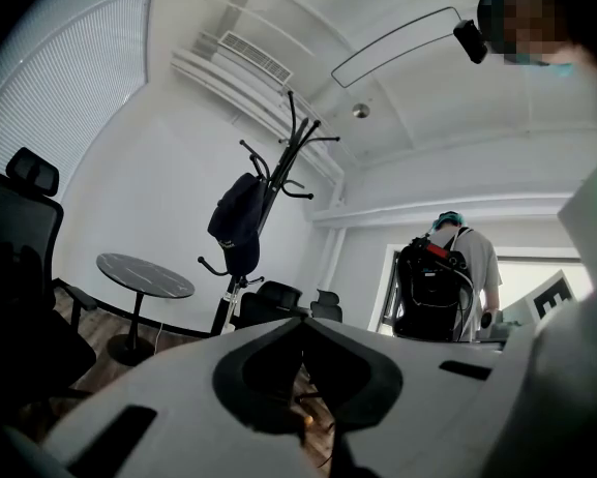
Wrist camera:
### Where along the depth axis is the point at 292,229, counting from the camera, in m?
2.292 meters

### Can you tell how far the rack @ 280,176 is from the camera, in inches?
19.5 inches

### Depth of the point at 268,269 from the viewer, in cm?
203.5 centimeters

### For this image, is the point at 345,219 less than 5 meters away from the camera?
Yes

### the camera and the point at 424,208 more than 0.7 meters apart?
Yes

